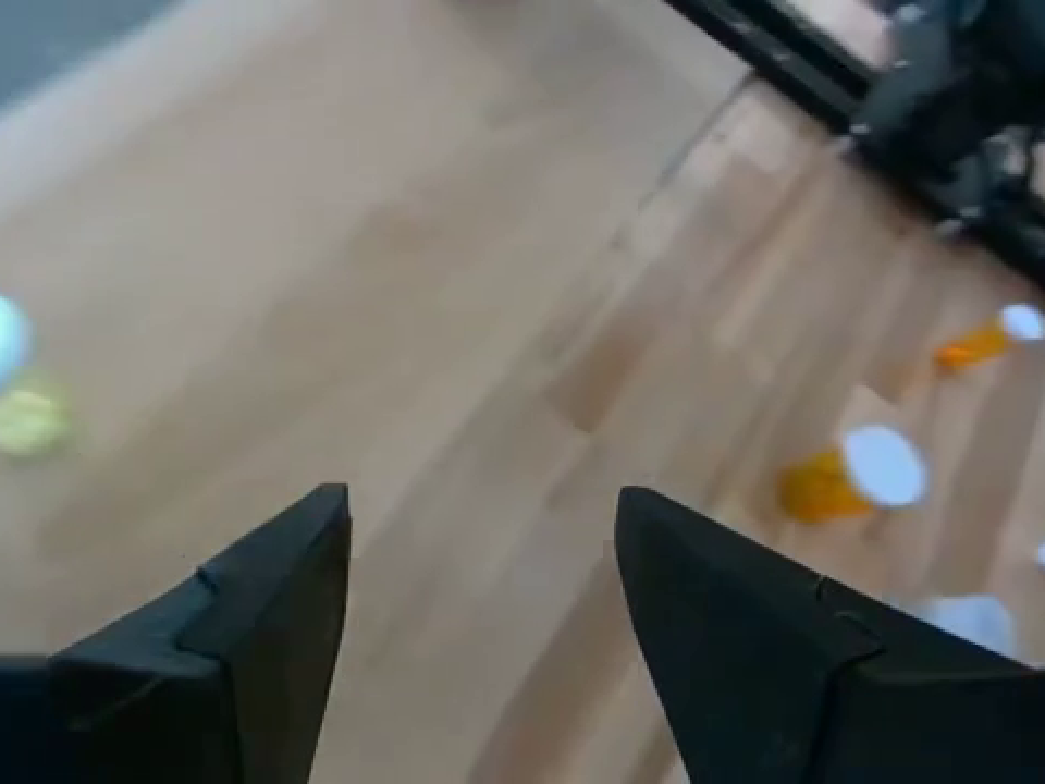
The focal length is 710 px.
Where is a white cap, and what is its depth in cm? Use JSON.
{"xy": [887, 467], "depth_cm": 38.5}
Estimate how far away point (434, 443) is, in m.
0.239
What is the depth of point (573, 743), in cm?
35.2
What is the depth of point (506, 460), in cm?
40.5
